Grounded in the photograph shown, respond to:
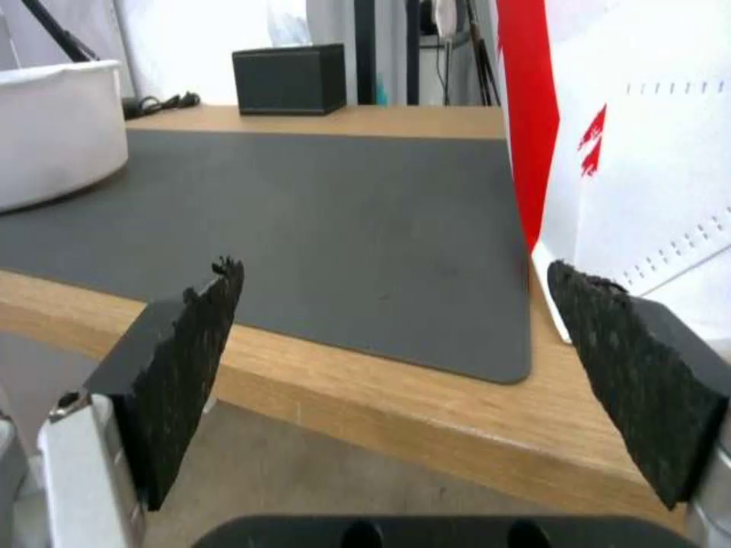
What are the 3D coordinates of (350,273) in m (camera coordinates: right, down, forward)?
(-0.012, 0.001, 0.259)

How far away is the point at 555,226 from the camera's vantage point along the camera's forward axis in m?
0.198

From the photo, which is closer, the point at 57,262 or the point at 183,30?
the point at 57,262

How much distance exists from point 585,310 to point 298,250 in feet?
0.713

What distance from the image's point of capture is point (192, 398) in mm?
93

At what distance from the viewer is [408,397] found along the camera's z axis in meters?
0.173

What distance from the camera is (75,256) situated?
300mm

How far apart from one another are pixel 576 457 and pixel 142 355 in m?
0.152

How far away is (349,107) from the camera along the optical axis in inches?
30.78

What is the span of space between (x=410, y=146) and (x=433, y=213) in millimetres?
199

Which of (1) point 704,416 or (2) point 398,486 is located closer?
(1) point 704,416

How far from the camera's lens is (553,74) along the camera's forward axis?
183mm

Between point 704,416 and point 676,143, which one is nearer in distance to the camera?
point 704,416

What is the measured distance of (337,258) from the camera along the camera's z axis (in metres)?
0.276

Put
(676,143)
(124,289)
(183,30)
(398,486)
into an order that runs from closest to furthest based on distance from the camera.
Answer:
(676,143)
(124,289)
(183,30)
(398,486)

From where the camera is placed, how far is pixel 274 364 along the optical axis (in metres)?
0.194

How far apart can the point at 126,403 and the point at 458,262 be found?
223 mm

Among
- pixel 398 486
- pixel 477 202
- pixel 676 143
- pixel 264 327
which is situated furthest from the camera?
pixel 398 486

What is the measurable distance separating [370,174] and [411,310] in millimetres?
229

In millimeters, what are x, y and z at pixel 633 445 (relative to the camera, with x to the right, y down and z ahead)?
(66, 32, 91)

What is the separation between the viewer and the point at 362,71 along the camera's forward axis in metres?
0.928

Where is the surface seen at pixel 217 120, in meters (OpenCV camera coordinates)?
(-0.300, -0.228, 0.742)

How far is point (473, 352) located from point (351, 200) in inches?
8.10
